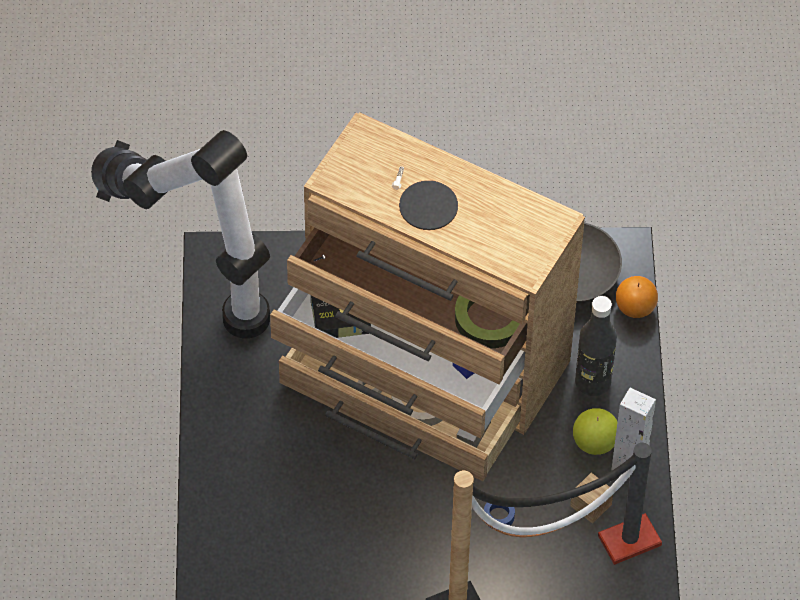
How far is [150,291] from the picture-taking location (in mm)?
6334

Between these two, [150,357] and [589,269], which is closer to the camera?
[589,269]

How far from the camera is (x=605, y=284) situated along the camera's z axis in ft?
17.40

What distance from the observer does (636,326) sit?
5.28 metres

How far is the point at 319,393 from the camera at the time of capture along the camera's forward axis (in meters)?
5.16

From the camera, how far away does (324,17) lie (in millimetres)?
6720

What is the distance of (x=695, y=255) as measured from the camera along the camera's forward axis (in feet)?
20.98

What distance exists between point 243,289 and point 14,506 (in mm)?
1104

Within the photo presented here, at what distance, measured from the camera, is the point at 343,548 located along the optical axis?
16.540ft

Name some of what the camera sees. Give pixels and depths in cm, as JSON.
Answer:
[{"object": "coaster", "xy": [428, 205], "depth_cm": 489.4}]

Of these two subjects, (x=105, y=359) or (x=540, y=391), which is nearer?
(x=540, y=391)

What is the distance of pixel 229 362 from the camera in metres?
5.23

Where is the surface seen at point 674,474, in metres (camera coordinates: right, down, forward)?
(0.530, 0.337, 6.113)

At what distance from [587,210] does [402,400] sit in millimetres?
1550

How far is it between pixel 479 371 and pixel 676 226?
160.5cm

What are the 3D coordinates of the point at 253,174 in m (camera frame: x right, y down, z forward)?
(-0.301, -0.258, 6.494)

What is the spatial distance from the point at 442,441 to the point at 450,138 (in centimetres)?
158.6

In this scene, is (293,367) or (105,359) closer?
(293,367)
